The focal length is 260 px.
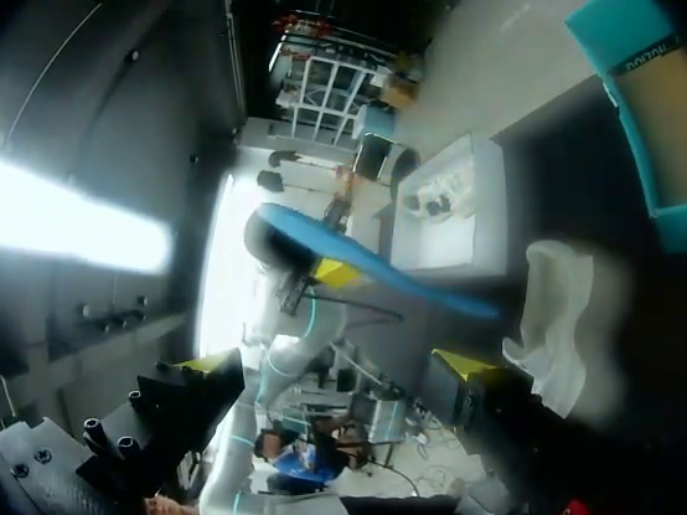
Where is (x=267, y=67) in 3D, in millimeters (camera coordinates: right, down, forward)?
(-1431, -3612, 3864)

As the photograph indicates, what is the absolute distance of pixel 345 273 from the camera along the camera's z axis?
0.706ft

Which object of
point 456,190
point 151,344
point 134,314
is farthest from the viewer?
point 151,344

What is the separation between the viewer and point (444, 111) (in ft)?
6.891

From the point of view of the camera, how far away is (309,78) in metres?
3.359

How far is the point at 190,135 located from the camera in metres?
3.596

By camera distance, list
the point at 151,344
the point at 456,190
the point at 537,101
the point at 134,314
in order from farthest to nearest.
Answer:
the point at 151,344 > the point at 134,314 > the point at 537,101 > the point at 456,190

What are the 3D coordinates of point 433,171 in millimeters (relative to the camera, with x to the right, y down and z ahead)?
(234, -222, 627)

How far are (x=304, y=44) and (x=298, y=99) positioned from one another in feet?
4.122

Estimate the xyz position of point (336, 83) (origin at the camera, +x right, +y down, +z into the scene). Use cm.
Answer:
(-9.7, -272.7, 346.1)

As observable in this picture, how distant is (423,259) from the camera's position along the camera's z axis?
0.778 m

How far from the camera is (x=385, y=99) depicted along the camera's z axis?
9.485 ft

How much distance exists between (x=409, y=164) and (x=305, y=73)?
249.5cm

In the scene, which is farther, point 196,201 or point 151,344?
point 196,201

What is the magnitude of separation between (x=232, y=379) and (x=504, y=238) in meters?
0.518

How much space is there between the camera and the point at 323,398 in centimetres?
207.9

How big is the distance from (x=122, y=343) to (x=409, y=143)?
13.970 ft

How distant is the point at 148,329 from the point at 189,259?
67.87 inches

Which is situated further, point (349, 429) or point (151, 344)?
point (151, 344)

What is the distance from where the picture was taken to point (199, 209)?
173.10 inches

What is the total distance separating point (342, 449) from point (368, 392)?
2.440ft

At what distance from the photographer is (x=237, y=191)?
4.548 m
